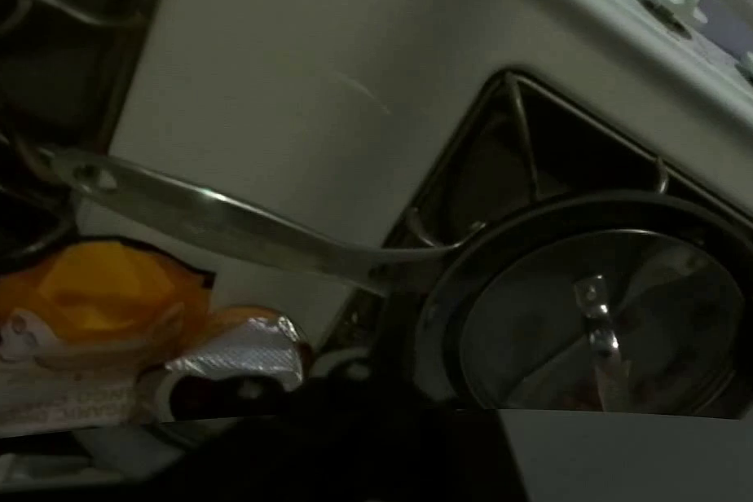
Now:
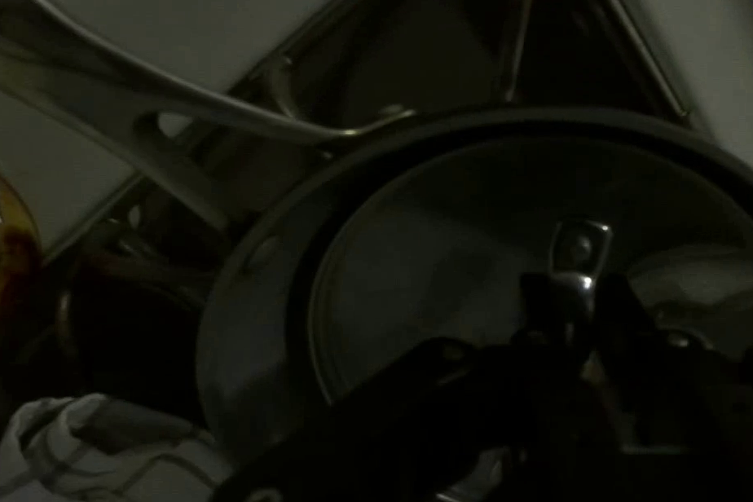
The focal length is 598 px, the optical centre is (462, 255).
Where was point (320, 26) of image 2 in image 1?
[426, 185]
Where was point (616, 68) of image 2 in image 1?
[602, 145]
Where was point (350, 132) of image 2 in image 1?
[456, 245]
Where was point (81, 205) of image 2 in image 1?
[327, 319]
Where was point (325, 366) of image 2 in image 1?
[484, 370]
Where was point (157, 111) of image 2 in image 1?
[376, 267]
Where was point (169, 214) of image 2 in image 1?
[373, 310]
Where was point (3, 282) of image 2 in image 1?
[304, 371]
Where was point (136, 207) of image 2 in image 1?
[355, 311]
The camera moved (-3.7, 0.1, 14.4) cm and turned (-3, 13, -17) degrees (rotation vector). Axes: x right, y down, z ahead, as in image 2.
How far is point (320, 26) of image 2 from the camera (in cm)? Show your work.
Same point in image 1: (426, 185)
Lens distortion: small
Without the rotation = (426, 185) rotated by (3, -13, 17) degrees = (315, 122)
Parallax in y = 122 - 26 = 96 px
Pixels from centre = 122 - 255 = -133 px
Depth = (focal length * move down - pixels from centre * move ahead) / parallax = (598 * 0.1 - (-133) * 14.4) / 96 = (59.8 - (-1915.2)) / 96 = 1975 / 96 = 20.6 cm
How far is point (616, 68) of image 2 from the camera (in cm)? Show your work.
Same point in image 1: (602, 145)
Lens distortion: small
Without the rotation = (602, 145) rotated by (3, -13, 17) degrees = (496, 142)
Parallax in x = 496 - 616 = -120 px
Pixels from centre = 496 - 462 = 34 px
Depth = (focal length * move right - pixels from centre * move ahead) / parallax = (598 * (-3.7) - 34 * 14.4) / (-120) = (-2212.6 - 489.6) / (-120) = -2702.2 / (-120) = 22.5 cm
